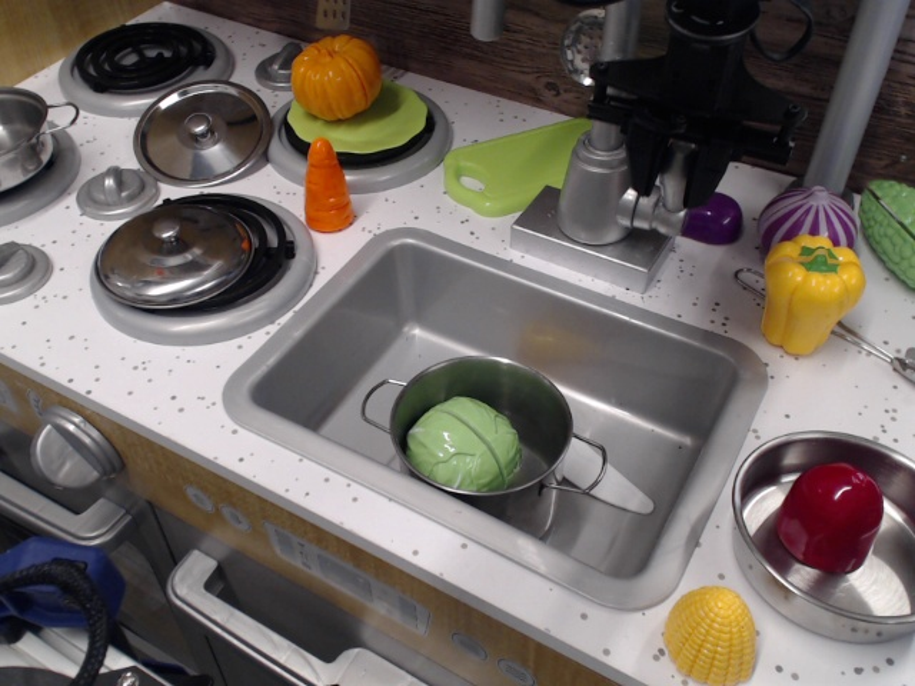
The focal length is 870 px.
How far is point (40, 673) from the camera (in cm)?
25.9
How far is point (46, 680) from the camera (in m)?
0.258
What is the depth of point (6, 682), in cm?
25.7
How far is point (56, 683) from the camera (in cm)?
25.7
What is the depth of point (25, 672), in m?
0.260
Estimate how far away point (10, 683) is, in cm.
25.7
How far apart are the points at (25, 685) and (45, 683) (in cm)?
0.6
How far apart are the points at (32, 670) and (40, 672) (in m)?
0.003
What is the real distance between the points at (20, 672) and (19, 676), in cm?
0.1
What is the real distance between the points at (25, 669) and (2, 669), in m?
0.007
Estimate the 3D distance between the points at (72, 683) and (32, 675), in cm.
1.3
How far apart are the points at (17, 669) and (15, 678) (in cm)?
0.3
